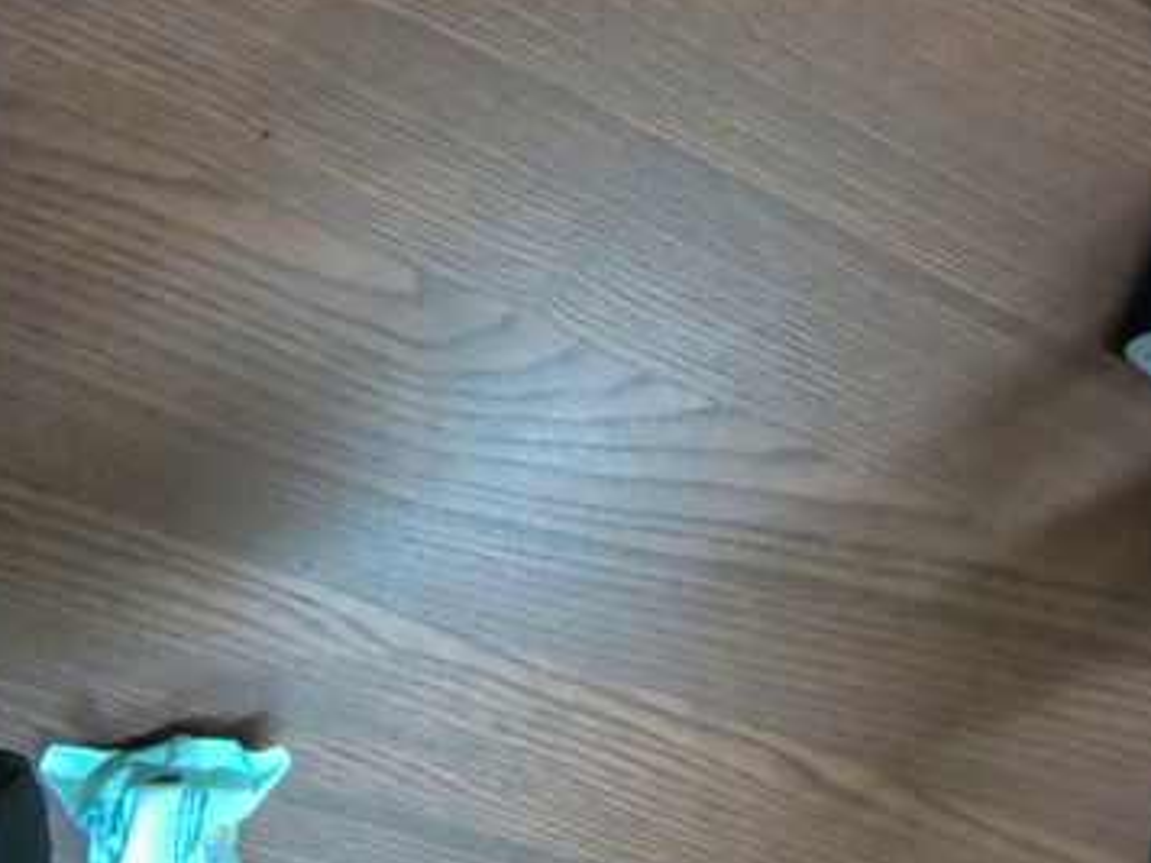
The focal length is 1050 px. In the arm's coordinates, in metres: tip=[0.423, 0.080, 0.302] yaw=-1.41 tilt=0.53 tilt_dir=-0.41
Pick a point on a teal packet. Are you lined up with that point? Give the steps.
Teal packet: at (160, 799)
Going straight down, the gripper lands at: (330, 517)
Offset right in the picture: about -0.057 m
Offset up in the picture: about -0.088 m
Picture right, in the arm's axes = (cos(yaw), sin(yaw)) = (cos(-1.41), sin(-1.41)) = (0.160, -0.987)
Picture up, in the arm's axes = (-sin(yaw), cos(yaw)) = (0.987, 0.160)
Move = offset right * picture right + offset up * picture up = -0.057 * (0.160, -0.987) + (-0.088) * (0.987, 0.160) = (-0.096, 0.042) m
New position = tip + move = (0.423, 0.080) + (-0.096, 0.042) = (0.327, 0.122) m
Length of the move = sqrt((-0.096)^2 + 0.042^2) = 0.105 m
Lined up (within 0.02 m)? 0.105 >= 0.02, so no
